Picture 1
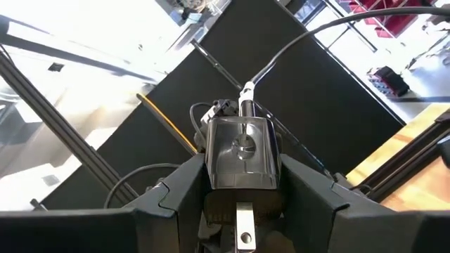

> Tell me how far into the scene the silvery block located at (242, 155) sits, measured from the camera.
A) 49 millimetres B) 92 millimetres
B
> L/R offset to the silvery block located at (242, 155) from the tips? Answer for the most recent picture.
left: 3 millimetres
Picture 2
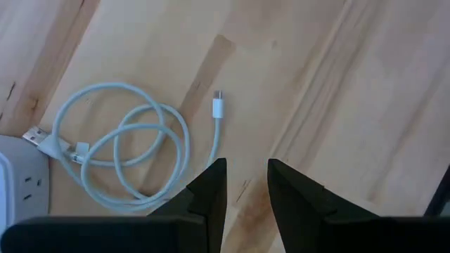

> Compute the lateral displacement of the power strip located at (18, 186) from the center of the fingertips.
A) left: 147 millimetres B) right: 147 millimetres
A
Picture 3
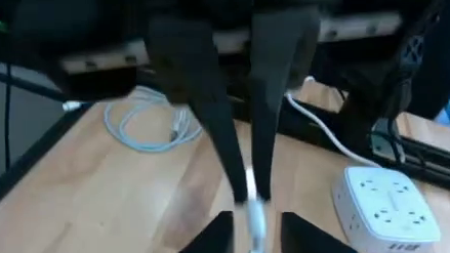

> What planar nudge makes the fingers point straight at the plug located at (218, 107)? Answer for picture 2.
left: 18 millimetres / up: 5 millimetres
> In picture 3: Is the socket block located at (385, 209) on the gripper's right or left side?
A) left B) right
B
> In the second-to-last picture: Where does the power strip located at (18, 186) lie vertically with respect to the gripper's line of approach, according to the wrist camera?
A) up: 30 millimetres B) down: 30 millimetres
B
